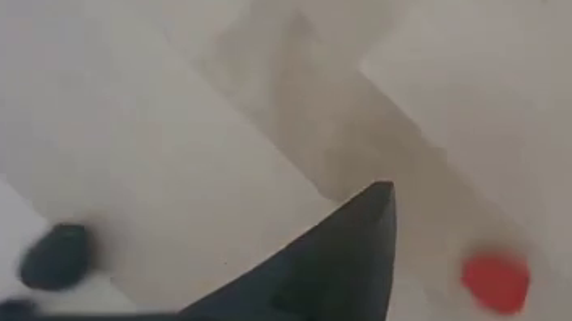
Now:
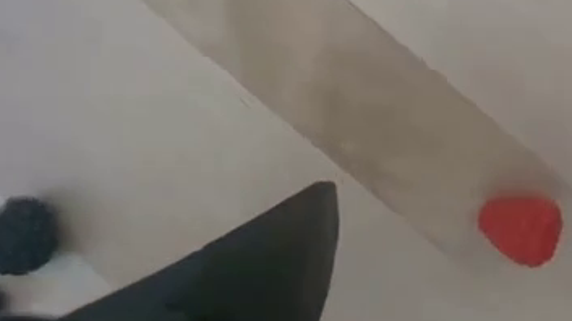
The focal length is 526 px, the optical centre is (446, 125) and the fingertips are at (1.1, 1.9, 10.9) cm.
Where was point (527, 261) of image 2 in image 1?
[500, 312]
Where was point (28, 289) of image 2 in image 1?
[57, 300]
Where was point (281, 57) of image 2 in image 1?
[307, 123]
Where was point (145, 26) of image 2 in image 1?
[192, 88]
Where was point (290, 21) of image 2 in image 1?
[320, 96]
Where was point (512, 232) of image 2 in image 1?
[489, 287]
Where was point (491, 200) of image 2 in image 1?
[473, 258]
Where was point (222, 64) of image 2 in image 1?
[256, 124]
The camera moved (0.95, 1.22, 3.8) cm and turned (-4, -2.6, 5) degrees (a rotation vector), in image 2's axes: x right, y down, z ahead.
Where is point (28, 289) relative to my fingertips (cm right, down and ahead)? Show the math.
Same point in image 1: (57, 300)
Lens distortion: small
Corrected for the turn = (57, 300) rotated by (4, 2.6, -5) degrees = (115, 286)
Disparity in x = 115 − 28 = 87 px
Pixels from centre = 115 − 446 = -331 px
Depth = (focal length × move right − pixels from centre × move ahead) / disparity = (526 × 0.95 − (-331) × 3.8) / 87 = (499.7 − (-1257.8)) / 87 = 1757.5 / 87 = 20.2 cm
Right of the camera ≈ -16.3 cm
Down from the camera ≈ 6.4 cm
From the fingertips = (right, down, depth) − fingertips = (-16.3, 6.4, 20.2) − (1.1, 1.9, 10.9) = (-17.4, 4.5, 9.3) cm
If I closed now, would that point be between the fingertips? no
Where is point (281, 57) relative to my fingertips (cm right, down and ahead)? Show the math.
Same point in image 1: (307, 123)
Lens distortion: small
Corrected for the turn = (307, 123) rotated by (4, 2.6, -5) degrees = (331, 97)
Disparity in x = 331 − 281 = 50 px
Pixels from centre = 331 − 446 = -115 px
Depth = (focal length × move right − pixels from centre × move ahead) / disparity = (526 × 0.95 − (-115) × 3.8) / 50 = (499.7 − (-437)) / 50 = 936.7 / 50 = 18.7 cm
Right of the camera = (x − centre x) × depth / focal length = (281 − 446) × 18.7 / 526 = -5.9 cm
Down from the camera = (y − centre y) × depth / focal length = (57 − 125) × 18.7 / 526 = -2.4 cm
From the fingertips = (right, down, depth) − fingertips = (-5.9, -2.4, 18.7) − (1.1, 1.9, 10.9) = (-7.0, -4.3, 7.8) cm
If I closed now, would that point be between the fingertips? no
